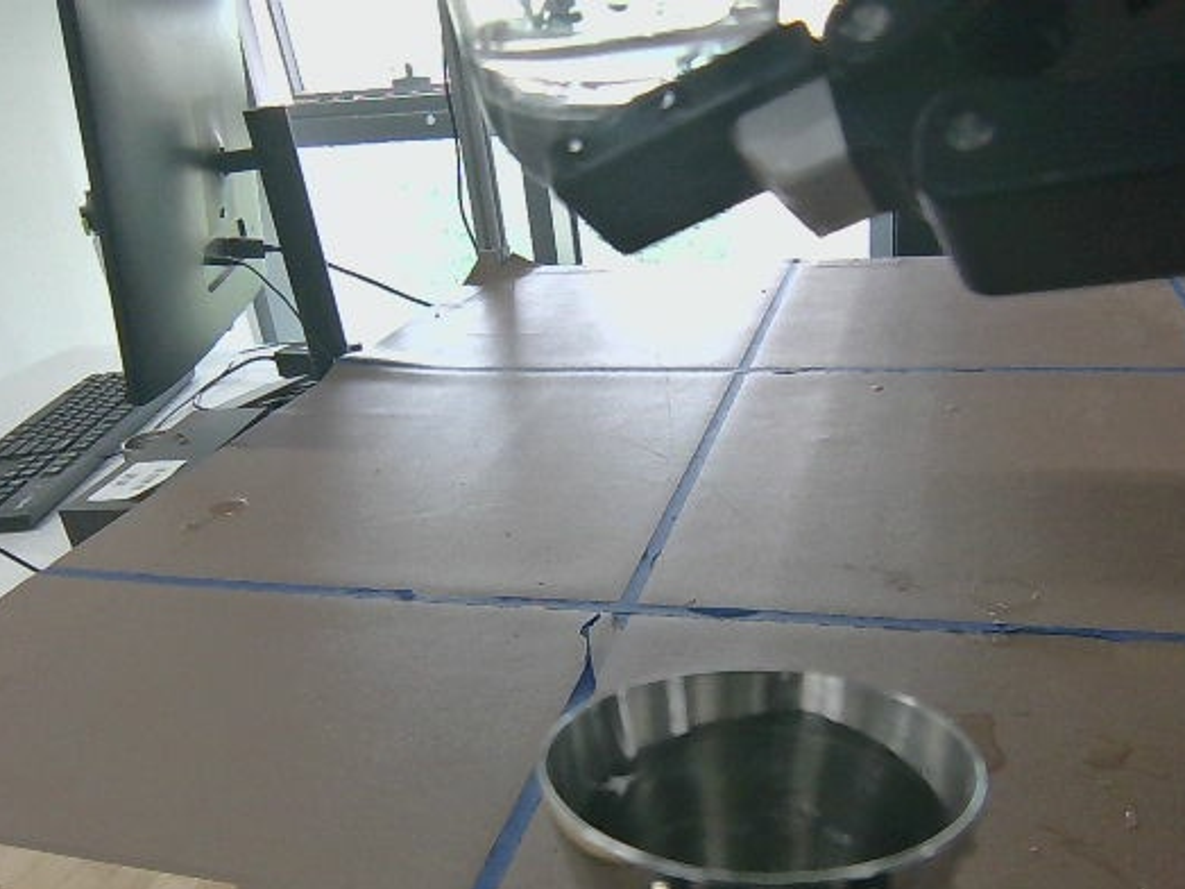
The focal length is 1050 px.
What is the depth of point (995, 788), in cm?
44.2
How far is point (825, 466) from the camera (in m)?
0.742
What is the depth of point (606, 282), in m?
1.256
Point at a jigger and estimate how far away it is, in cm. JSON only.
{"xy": [764, 826], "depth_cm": 16.3}
